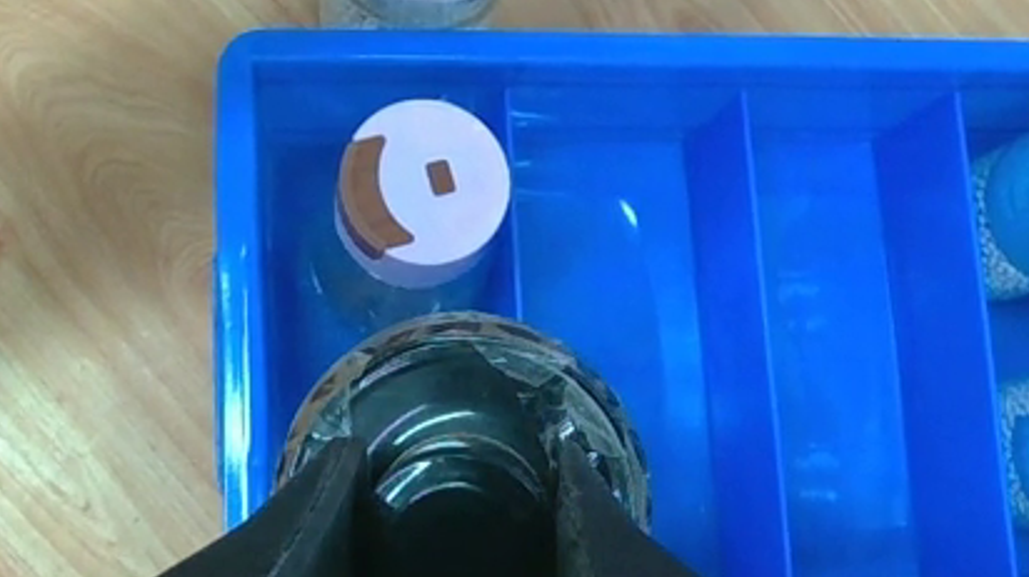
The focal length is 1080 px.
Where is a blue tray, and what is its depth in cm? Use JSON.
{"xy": [845, 236], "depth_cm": 43.1}
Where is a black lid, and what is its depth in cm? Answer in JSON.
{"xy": [460, 388], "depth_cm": 14.5}
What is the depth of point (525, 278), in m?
0.406
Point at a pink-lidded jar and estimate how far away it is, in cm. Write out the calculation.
Position in the image: (423, 196)
Edge pixels: (333, 197), (493, 239)
Span in the image = √((493 − 333)² + (239 − 197)²) = 165 px
Actual span ≈ 4.4 cm
Distance from the camera = focal length × actual span ÷ span in the image = 1080 × 4.4 ÷ 165 = 28.8 cm
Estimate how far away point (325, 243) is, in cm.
36.1
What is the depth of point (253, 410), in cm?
30.3
